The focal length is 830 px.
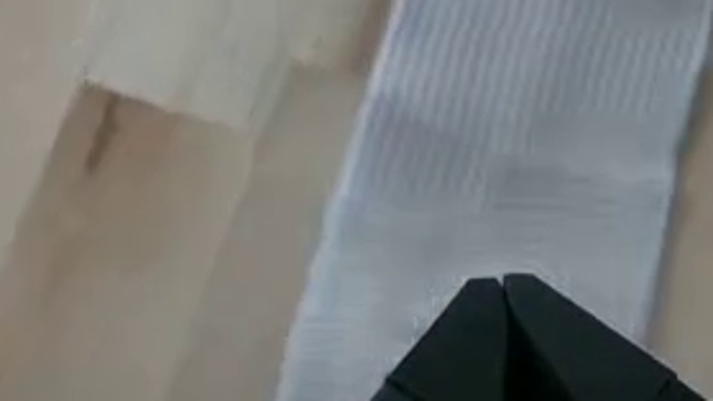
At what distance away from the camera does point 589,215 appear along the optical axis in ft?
0.628

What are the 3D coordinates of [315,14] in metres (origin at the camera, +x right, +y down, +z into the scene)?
(-0.010, -0.045, 0.199)

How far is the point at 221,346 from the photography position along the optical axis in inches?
7.14

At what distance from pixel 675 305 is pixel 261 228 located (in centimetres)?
9.7

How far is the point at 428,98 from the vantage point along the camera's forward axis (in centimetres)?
19.6

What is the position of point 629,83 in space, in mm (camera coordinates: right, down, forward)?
(68, -29, 199)

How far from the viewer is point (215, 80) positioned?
0.638 ft

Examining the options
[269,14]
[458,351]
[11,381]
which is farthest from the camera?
[269,14]

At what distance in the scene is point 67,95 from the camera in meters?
0.192

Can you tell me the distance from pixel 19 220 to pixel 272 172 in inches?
2.18

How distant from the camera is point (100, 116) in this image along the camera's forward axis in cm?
19.1

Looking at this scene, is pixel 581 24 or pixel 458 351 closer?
pixel 458 351

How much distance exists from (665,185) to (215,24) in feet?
0.374

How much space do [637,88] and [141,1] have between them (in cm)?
12.2

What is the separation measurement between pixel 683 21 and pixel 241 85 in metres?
0.112

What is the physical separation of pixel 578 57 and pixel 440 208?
0.171 feet

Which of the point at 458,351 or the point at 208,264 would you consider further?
the point at 208,264

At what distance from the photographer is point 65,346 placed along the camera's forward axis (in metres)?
0.180

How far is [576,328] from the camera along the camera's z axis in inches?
3.41

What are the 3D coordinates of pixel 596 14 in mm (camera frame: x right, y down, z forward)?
(61, -47, 203)

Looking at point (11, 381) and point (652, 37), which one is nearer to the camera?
point (11, 381)

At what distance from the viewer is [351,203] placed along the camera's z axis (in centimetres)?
18.9

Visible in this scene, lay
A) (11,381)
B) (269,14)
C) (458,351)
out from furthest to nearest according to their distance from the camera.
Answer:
(269,14) > (11,381) > (458,351)
